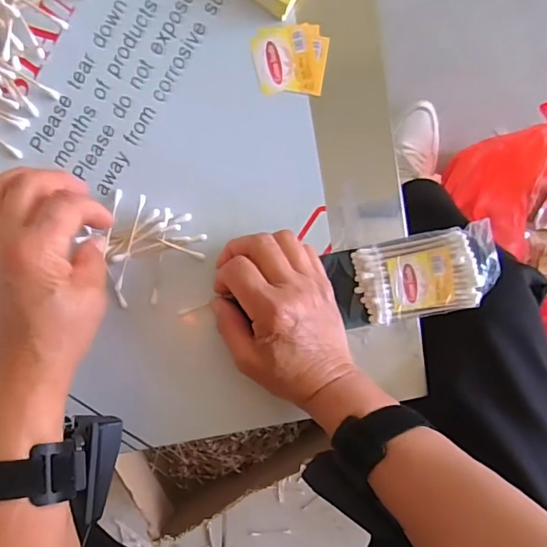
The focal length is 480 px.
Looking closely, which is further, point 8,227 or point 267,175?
point 267,175

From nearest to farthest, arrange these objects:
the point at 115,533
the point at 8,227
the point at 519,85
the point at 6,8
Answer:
the point at 8,227 → the point at 6,8 → the point at 115,533 → the point at 519,85

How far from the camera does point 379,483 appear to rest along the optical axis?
0.289 metres

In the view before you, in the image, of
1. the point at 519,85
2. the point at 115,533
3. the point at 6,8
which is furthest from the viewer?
the point at 519,85

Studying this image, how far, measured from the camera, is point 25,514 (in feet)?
0.786

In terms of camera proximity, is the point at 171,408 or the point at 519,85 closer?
the point at 171,408

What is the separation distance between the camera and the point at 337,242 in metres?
0.384

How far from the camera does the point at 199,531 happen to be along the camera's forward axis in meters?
0.806

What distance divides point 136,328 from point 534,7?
0.848 m

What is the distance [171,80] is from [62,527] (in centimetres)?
31.7

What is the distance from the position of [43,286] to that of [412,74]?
82.9 centimetres

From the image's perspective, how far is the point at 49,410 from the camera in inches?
10.39

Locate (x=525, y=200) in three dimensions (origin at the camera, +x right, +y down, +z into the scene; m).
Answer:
(0.323, -0.084, 0.689)

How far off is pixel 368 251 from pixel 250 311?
0.107 meters

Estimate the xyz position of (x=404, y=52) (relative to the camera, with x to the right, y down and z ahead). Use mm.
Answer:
(216, -360, 932)

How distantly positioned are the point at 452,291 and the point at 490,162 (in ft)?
1.349

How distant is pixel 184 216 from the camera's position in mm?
375

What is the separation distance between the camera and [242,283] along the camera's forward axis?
32.9cm

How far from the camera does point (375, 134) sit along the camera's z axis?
0.395 meters

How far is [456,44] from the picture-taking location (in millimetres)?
915

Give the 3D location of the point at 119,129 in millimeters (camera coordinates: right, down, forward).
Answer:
(-117, -102, 376)

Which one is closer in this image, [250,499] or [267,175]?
[267,175]

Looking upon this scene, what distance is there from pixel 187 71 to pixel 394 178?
172 mm
